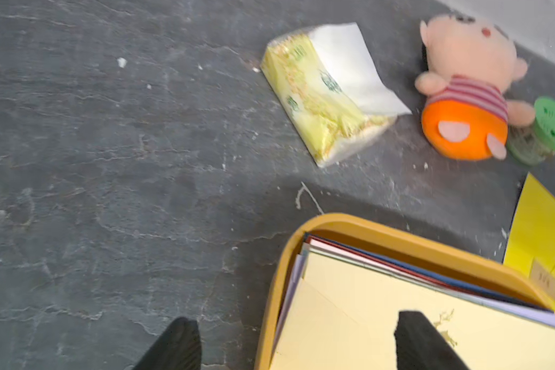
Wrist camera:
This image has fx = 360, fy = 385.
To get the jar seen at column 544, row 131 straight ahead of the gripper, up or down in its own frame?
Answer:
down
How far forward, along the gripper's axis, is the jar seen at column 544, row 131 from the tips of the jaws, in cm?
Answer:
31.9
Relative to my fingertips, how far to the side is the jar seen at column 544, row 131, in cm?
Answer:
right by 29.2
